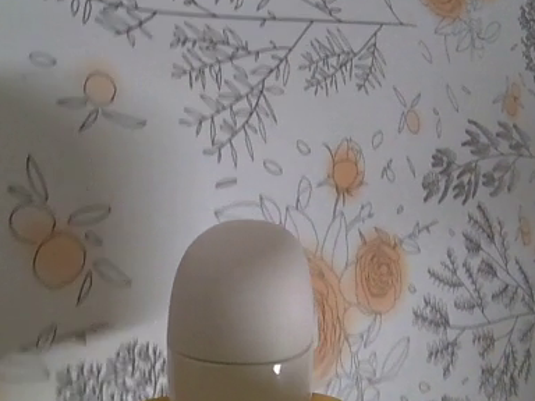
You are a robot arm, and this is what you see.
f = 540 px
1. Jaw opening for the lid?
2.0 centimeters.
